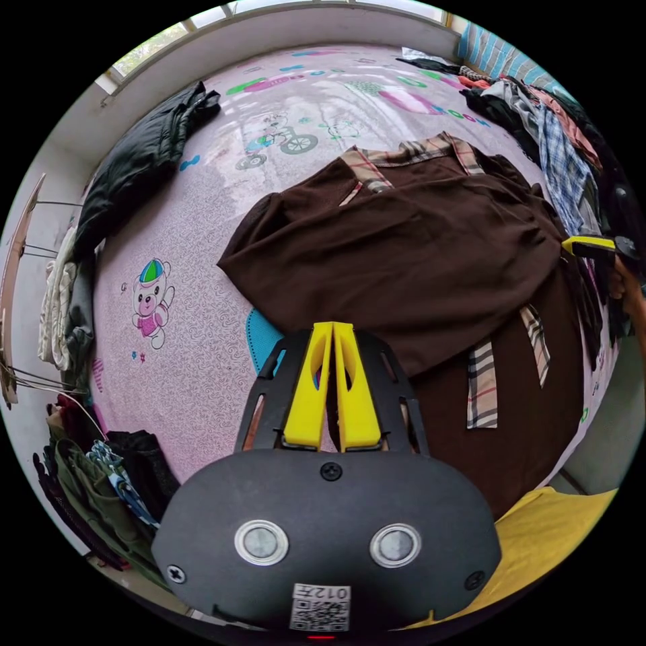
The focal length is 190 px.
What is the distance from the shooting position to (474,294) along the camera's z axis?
176mm

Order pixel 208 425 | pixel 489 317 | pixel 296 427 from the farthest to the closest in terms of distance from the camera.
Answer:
pixel 208 425 → pixel 489 317 → pixel 296 427

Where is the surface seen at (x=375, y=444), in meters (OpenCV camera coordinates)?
(0.018, 0.043, 0.061)

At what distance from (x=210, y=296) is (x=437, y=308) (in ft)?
0.889

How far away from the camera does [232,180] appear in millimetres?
220

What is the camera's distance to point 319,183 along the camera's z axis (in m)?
0.204

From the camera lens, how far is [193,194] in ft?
0.740

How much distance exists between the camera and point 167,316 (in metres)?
0.217

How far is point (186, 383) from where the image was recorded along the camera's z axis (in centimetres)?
21.1

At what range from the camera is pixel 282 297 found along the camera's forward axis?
19.5cm

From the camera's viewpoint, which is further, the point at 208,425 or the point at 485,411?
the point at 208,425

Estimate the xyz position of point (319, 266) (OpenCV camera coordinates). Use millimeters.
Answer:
(-7, -66, 198)

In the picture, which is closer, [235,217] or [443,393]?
[443,393]

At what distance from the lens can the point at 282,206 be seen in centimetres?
19.2

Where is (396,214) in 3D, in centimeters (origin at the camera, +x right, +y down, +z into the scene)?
(8.2, -12.9, 18.5)

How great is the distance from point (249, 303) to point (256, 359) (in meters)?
0.066

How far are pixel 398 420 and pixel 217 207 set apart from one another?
0.324 m

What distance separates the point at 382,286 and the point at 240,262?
0.161 metres

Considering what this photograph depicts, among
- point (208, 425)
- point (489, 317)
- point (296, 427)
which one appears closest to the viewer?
point (296, 427)

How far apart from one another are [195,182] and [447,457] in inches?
22.83

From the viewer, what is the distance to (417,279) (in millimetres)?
189

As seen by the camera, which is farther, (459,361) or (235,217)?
(235,217)

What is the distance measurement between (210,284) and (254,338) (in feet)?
0.312
